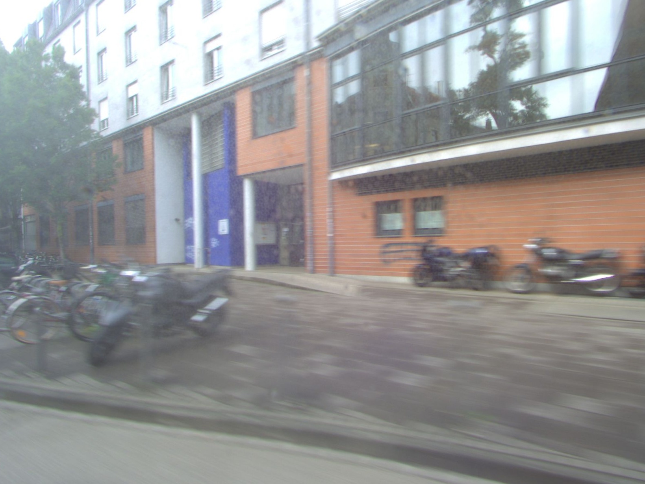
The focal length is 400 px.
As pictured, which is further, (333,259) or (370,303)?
(333,259)

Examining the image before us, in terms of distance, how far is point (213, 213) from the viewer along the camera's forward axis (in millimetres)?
18264

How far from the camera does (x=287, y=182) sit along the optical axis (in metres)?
17.4

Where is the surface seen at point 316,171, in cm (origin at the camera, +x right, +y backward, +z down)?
(-20, -1343, -226)

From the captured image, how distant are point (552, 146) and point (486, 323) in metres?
4.42

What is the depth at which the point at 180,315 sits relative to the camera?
5.49 metres

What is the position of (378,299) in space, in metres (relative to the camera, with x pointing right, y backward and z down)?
(1.23, -8.77, 1.23)

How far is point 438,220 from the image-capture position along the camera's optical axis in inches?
429

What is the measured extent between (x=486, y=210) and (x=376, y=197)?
325 cm

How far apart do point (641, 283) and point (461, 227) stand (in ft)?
12.7

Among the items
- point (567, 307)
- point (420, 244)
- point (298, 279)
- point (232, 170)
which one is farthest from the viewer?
point (232, 170)

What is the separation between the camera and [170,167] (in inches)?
833

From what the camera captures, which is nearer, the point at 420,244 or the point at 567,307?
the point at 567,307

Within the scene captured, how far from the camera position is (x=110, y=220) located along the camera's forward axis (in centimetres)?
2408

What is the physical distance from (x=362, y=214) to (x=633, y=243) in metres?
6.73

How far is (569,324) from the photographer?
19.6ft

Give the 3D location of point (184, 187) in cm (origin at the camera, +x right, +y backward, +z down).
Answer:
(-732, -2142, -276)

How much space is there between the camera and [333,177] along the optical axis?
1248 cm

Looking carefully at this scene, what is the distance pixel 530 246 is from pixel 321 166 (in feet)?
23.0

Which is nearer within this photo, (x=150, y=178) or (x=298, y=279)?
(x=298, y=279)

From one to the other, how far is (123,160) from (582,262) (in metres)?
22.5

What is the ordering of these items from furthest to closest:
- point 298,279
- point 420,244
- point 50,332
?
point 298,279, point 420,244, point 50,332

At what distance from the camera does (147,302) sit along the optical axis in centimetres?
419
